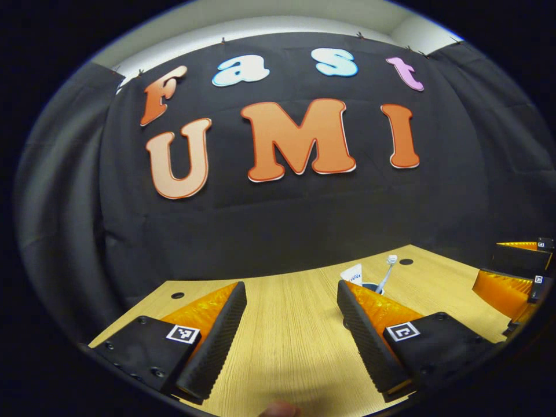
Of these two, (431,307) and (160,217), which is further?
(160,217)

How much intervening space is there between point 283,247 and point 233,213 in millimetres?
220

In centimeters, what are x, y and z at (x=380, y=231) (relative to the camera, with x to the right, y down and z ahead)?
(39.5, 10.0, 63.2)

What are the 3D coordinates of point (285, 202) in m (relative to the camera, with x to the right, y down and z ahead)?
(0.026, -0.021, 0.619)

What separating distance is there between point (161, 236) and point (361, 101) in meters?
1.008

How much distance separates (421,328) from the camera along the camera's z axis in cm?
4.5

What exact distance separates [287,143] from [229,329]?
23.44 inches

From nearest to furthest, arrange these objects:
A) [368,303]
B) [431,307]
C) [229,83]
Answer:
[368,303] < [431,307] < [229,83]

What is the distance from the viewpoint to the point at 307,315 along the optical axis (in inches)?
16.24

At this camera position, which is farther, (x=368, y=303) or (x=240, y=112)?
(x=240, y=112)

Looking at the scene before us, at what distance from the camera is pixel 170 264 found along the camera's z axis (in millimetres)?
658

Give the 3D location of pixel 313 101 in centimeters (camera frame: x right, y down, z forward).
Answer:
(12.2, -44.1, 55.9)

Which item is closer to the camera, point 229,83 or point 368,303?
point 368,303

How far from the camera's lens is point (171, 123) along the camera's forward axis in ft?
1.893

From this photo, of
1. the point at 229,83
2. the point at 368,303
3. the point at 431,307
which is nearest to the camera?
the point at 368,303

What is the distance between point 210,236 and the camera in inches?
25.08

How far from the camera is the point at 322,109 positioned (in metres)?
0.561

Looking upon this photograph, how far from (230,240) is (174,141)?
48.1cm

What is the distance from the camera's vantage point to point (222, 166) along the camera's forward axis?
60.0cm

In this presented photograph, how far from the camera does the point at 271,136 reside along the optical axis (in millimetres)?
579

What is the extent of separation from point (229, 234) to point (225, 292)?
542mm

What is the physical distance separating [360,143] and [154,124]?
834 mm

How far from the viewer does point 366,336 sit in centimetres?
6.1
